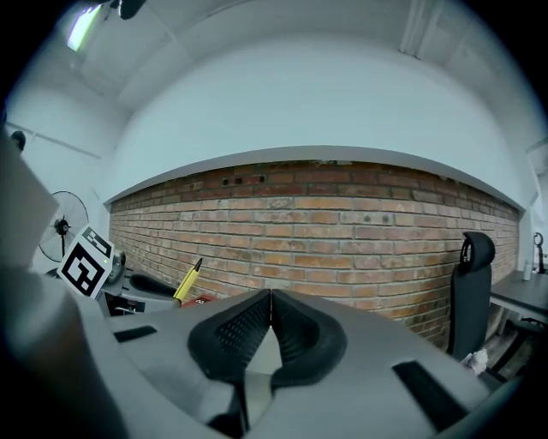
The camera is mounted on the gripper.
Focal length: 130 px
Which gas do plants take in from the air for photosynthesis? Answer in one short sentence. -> Plants take in carbon dioxide for photosynthesis.
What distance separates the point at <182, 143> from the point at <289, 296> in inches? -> 32.5
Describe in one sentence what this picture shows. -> A wide-angle view from behind a gripper with dark fingers shows a room with a brick wall below a white upper wall, with a fan and a black-and-white marker on the left and a black high-backed object on the right.
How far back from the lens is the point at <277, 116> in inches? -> 16.6
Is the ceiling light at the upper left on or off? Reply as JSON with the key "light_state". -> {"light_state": "on"}
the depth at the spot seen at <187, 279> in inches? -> 7.4
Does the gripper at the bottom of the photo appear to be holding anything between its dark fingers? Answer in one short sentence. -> No, nothing can be seen held between the gripper's fingers.
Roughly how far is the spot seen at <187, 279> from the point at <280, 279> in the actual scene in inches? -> 14.9
